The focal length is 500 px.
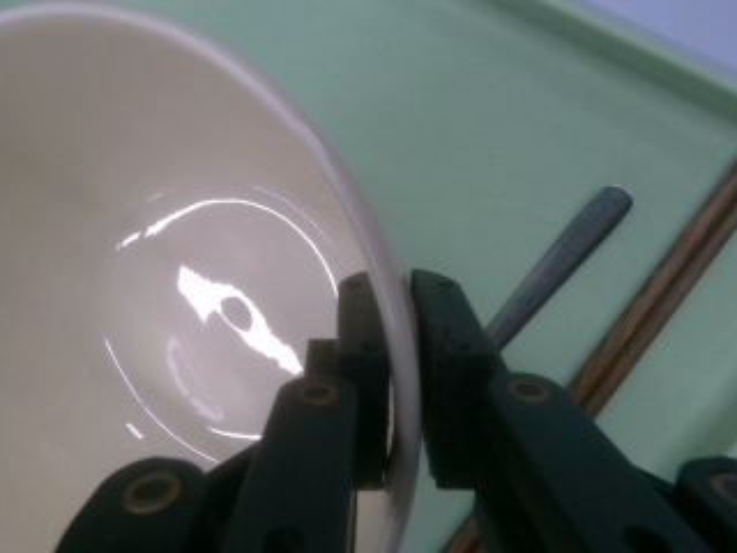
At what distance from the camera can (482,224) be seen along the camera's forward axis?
166mm

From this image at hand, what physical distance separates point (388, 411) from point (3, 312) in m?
0.14

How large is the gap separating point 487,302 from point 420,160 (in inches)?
2.09

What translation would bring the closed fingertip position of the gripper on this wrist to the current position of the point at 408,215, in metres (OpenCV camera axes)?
(0.009, -0.027, 0.060)

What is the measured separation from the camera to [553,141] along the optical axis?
161mm

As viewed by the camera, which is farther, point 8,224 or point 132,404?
point 132,404

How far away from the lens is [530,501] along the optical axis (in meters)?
0.06

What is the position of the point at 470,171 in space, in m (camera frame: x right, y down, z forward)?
(0.034, -0.035, 0.167)

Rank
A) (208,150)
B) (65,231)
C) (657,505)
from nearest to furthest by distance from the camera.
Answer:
1. (657,505)
2. (208,150)
3. (65,231)

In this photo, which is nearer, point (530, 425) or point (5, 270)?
point (530, 425)

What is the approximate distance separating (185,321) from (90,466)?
0.06m

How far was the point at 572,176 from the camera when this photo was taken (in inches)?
6.28

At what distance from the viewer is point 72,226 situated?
0.523 feet

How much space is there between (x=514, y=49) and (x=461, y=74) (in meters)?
0.02

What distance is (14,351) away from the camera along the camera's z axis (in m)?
0.16

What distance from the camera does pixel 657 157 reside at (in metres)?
0.15

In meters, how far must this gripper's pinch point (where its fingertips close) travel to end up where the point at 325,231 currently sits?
0.04

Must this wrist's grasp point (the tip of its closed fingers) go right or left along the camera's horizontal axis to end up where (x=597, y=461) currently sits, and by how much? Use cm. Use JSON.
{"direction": "right", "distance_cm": 2.1}

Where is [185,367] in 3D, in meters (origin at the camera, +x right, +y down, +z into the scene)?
(-0.063, 0.031, 0.169)

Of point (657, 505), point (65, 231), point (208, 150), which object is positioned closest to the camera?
point (657, 505)

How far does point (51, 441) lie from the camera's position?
0.16 m

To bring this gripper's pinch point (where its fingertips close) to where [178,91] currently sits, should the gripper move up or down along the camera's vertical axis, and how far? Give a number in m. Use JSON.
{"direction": "up", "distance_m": 0.047}

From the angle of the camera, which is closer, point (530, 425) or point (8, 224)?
point (530, 425)

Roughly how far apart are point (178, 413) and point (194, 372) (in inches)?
0.63

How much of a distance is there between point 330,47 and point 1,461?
6.88 inches

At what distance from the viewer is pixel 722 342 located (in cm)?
14.9

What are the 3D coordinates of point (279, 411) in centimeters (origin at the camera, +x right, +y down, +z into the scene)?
(-1.2, 1.8, 6.7)
